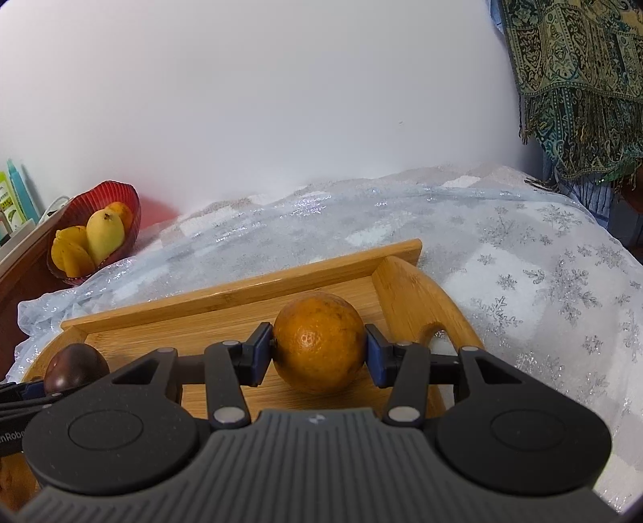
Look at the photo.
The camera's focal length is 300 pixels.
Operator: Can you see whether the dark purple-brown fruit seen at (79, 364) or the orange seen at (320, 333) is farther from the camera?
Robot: dark purple-brown fruit
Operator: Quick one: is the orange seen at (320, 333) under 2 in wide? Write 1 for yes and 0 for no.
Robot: 1
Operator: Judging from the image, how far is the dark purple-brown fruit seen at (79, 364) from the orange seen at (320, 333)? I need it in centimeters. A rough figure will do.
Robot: 19
